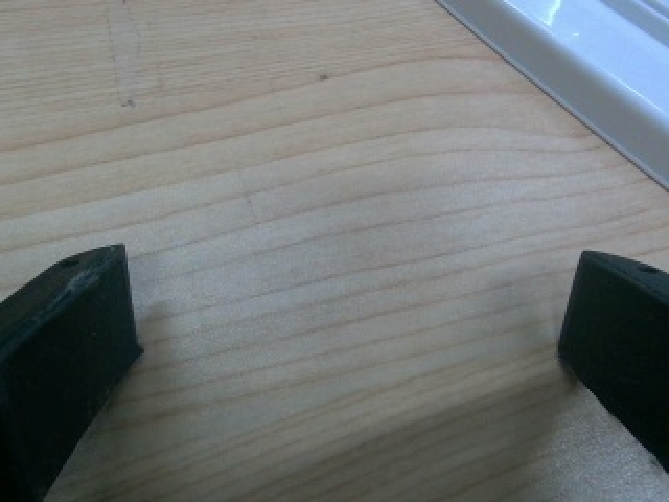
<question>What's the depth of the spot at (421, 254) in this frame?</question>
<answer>10.8 centimeters</answer>
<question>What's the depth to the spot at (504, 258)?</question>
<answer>10.9 centimeters</answer>
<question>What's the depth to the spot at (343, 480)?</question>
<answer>8.6 centimeters</answer>
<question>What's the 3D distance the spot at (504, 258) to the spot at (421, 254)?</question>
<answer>2.0 centimeters</answer>
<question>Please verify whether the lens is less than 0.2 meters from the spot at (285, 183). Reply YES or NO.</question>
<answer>YES</answer>
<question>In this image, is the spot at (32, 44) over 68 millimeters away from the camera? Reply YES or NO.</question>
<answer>YES</answer>
